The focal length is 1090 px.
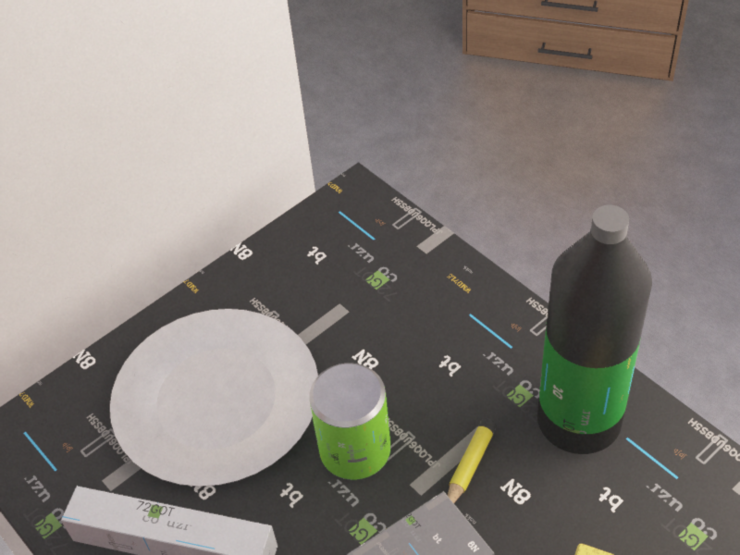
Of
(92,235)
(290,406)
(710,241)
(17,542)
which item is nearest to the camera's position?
(290,406)

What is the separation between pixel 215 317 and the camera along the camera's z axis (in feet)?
4.095

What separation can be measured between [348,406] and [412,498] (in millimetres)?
130

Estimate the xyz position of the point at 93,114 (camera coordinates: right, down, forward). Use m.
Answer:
(-0.310, -0.183, 1.228)

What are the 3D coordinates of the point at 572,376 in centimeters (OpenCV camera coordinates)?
(18.9, 9.3, 102.4)

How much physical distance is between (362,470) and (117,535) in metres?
0.246

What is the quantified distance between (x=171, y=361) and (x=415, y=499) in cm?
32.1

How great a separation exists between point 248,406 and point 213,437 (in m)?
0.051

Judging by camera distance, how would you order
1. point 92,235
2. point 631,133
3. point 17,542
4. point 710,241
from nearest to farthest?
point 92,235 → point 17,542 → point 710,241 → point 631,133

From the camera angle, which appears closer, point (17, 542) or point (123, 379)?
point (123, 379)

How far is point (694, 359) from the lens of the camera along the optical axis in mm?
2276

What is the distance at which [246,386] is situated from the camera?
119.7 cm

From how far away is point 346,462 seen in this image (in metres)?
1.090

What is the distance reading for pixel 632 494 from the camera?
109.0 centimetres

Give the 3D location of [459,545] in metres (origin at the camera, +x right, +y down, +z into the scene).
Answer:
(0.073, 0.218, 0.890)

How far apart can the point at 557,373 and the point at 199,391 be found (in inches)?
15.70

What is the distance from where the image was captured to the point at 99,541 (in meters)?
1.080

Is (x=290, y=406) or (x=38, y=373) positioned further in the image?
(x=38, y=373)

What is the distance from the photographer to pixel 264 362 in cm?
121.5

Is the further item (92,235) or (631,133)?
(631,133)

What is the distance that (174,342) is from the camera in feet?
4.042

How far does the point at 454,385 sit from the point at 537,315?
13.3cm

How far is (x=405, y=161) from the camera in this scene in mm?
2698
